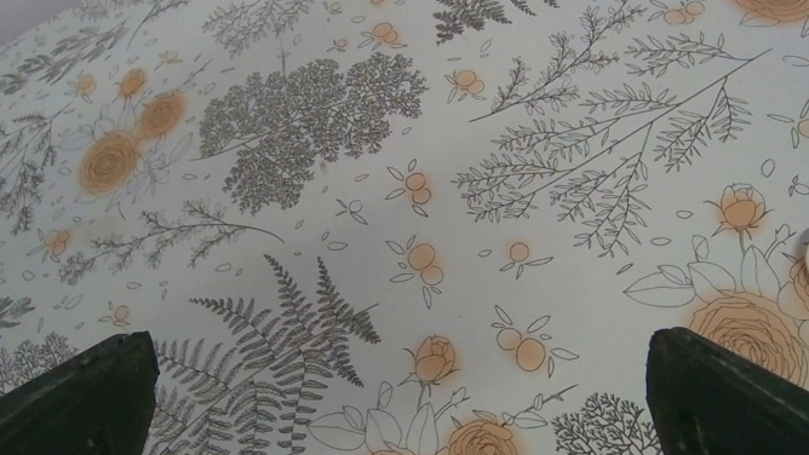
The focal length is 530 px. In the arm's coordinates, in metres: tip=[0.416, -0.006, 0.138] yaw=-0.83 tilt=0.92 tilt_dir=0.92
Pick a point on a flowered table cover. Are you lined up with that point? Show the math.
Flowered table cover: pixel (445, 136)
Going straight down, the gripper lands at: (476, 398)
Gap right in the image ≈ -0.006 m
Gap up in the image ≈ 0.119 m
Image right, in the arm's axes = (cos(yaw), sin(yaw)) = (cos(-0.83), sin(-0.83)) = (0.675, -0.738)
Image up, in the arm's axes = (-sin(yaw), cos(yaw)) = (0.738, 0.675)
Move = gap right * image right + gap up * image up = -0.006 * (0.675, -0.738) + 0.119 * (0.738, 0.675) = (0.084, 0.085) m
Goal = tip + move = (0.416, -0.006) + (0.084, 0.085) = (0.500, 0.079) m
Distance to move = sqrt(0.084^2 + 0.085^2) = 0.120 m
Lined up (within 0.02 m)? 0.120 >= 0.02, so no
